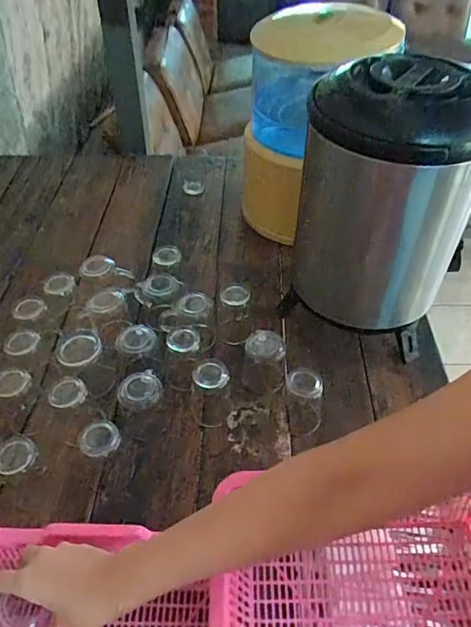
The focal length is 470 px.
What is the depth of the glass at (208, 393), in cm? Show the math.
Edge pixels: (209, 359), (211, 428)
Physical span ≈ 10.4 cm
Apparent span = sqrt((211 - 209)^2 + (428 - 359)^2) = 69 px
Depth = focal length * physical span / apparent span = 470 * 10.4 / 69 = 70.8 cm
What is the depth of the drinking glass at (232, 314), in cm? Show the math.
Edge pixels: (234, 283), (234, 346)
Physical span ≈ 10.8 cm
Apparent span = 346 - 283 = 63 px
Depth = focal length * physical span / apparent span = 470 * 10.8 / 63 = 80.6 cm
